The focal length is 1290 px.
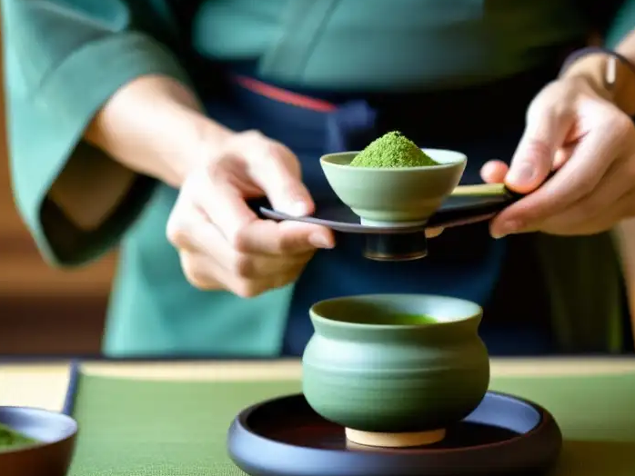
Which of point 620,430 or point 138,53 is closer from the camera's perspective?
point 620,430

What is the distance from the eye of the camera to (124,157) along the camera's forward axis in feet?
4.52

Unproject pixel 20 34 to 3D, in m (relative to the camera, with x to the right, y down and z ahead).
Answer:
(-0.32, -0.22, 1.41)

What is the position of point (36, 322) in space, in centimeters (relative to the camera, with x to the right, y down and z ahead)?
(-77, 24, 359)

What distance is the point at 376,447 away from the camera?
980mm

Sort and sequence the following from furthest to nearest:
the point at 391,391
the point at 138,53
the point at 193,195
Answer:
the point at 138,53 → the point at 193,195 → the point at 391,391

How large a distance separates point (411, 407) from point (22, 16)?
0.70 metres

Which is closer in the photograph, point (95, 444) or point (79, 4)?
point (95, 444)

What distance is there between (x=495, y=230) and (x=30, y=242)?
265 centimetres

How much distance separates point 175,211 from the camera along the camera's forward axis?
1.20 meters

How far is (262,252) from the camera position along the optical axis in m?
1.10

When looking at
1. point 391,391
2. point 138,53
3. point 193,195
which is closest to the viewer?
point 391,391

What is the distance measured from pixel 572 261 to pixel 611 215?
0.87 ft

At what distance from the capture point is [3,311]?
11.9 feet

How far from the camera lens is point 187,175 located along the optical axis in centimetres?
126

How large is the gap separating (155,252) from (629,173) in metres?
0.59

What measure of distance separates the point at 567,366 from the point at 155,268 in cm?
51

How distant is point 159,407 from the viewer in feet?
3.89

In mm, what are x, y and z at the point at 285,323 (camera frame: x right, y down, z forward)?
(-36, 97, 1457)

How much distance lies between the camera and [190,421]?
1145mm

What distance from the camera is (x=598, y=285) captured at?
153 centimetres

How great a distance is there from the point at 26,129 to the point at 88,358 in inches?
10.4

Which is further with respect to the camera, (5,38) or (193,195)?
(5,38)
